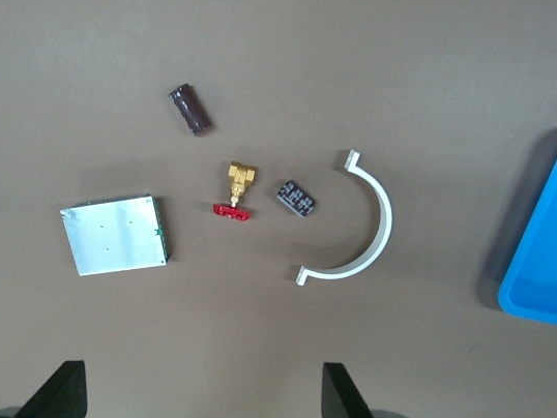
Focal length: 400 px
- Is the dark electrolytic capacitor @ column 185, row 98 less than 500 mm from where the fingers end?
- yes
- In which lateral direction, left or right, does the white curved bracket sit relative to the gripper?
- right
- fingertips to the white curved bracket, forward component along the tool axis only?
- 390 mm
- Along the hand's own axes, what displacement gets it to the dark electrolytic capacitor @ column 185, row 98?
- 45 mm to the left, 201 mm up, 361 mm forward
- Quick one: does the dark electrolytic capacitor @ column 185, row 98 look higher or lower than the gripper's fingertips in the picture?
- higher
